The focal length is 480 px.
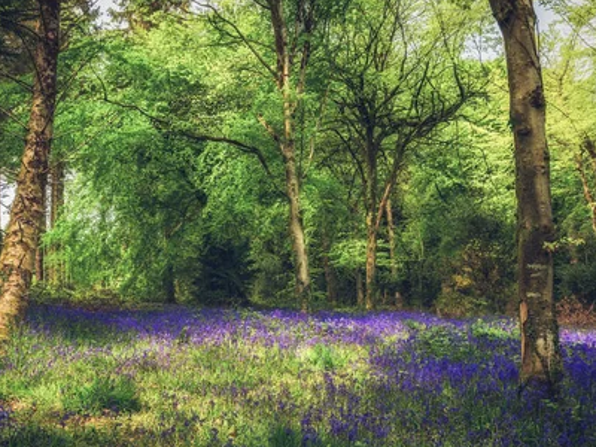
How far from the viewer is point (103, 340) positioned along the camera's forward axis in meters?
8.00

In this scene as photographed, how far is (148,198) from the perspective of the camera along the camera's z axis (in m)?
20.7

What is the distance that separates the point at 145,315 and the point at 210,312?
205 cm

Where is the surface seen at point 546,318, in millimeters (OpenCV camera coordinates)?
(2633, 1021, 5393)

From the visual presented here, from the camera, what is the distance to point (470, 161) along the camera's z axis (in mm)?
28056

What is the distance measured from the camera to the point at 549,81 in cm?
2430

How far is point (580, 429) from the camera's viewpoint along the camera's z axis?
4692mm

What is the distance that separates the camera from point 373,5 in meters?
18.3

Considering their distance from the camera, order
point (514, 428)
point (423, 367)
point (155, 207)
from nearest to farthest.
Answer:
point (514, 428)
point (423, 367)
point (155, 207)

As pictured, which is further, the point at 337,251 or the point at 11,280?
the point at 337,251

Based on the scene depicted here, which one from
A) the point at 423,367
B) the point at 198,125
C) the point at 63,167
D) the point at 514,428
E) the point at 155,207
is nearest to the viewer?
the point at 514,428

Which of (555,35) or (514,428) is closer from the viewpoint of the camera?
(514,428)

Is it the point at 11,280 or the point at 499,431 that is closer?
the point at 499,431

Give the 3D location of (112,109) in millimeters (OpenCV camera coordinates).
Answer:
(-6309, -3862, 16020)

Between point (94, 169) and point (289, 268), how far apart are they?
19.3m

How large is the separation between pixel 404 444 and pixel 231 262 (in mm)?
17060

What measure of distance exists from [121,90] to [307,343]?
1498 centimetres

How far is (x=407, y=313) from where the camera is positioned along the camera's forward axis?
16.9 meters

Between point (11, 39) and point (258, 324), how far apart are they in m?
20.3

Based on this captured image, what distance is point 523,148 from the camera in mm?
5620

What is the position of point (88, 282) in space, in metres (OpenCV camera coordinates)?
(-9.47, 2.66, 20.92)

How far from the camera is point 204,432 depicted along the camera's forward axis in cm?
409

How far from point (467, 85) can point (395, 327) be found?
1040 centimetres
